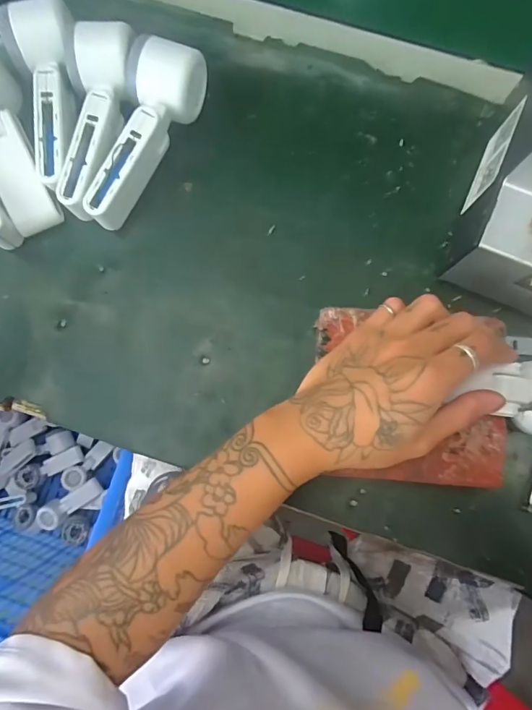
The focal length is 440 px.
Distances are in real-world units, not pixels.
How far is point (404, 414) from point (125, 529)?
19.9 cm

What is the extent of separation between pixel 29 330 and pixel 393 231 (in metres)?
0.337

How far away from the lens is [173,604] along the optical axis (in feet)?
0.926

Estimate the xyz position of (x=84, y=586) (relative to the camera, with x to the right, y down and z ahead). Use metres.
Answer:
(-0.116, 0.148, 0.280)

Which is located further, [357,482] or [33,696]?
[357,482]

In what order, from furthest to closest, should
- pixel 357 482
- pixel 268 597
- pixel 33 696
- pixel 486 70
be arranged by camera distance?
pixel 268 597, pixel 486 70, pixel 357 482, pixel 33 696

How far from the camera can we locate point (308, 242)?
1.300 feet

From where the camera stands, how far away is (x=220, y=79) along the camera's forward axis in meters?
0.409

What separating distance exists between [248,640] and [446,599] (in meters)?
0.244

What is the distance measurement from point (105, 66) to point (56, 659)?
44.1cm

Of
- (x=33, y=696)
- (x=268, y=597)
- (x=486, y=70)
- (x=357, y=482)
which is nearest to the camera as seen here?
(x=33, y=696)

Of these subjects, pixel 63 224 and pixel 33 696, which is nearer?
pixel 33 696

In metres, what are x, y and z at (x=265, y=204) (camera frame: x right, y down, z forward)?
(0.000, -0.139, 0.404)

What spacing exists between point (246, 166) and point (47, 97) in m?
0.177

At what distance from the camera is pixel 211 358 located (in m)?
0.384

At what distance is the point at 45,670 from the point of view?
0.811ft

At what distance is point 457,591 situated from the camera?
0.497 metres

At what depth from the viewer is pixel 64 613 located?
0.275 metres

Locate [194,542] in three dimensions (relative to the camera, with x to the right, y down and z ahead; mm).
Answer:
(-46, 120, 281)

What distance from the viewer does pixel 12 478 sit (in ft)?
3.371

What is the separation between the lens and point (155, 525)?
289 mm

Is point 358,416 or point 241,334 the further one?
point 241,334

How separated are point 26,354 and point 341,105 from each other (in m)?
0.368
